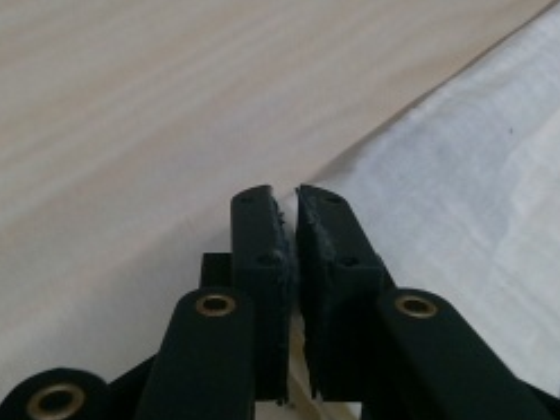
The z-distance from the camera to pixel (427, 348) is 7 centimeters.
Seen from the camera, pixel (337, 335) lies at a depth of 8 centimeters.
From where the picture was taken, pixel (3, 127) is about 14 centimeters away.
The Euclidean distance from pixel (75, 238) to pixel (168, 48) measures 7 centimeters.
From the viewpoint of this photo, pixel (342, 84) is 17 centimeters away.
